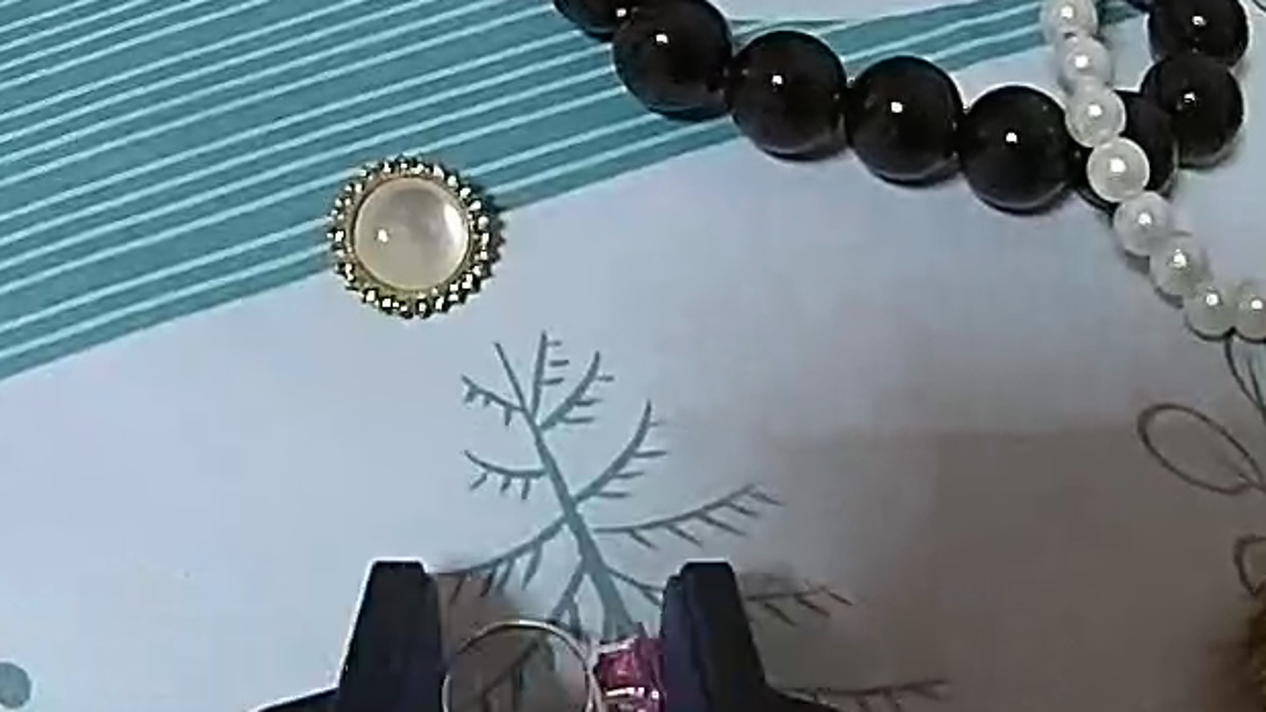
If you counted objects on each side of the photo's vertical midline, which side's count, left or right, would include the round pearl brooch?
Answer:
left
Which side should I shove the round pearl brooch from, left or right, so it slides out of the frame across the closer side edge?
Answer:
right
